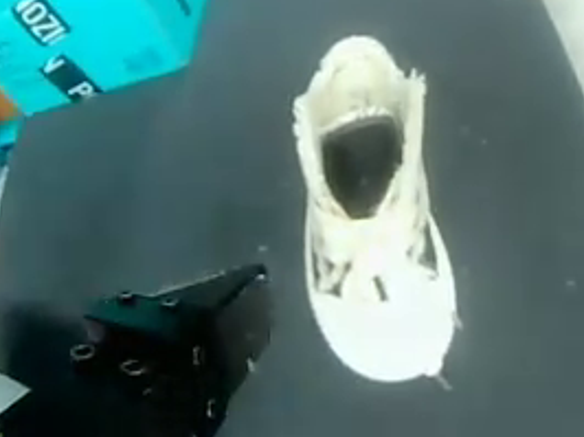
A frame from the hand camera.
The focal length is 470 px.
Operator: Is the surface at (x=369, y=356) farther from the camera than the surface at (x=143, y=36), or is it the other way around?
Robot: the surface at (x=143, y=36)
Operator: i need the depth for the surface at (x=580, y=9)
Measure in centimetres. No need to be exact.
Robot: 115 centimeters
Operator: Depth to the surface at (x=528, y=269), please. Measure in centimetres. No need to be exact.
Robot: 30 centimeters
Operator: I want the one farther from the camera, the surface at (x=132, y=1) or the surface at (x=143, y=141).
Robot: the surface at (x=143, y=141)
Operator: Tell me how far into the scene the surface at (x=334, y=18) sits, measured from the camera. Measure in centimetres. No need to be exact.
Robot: 45 centimeters
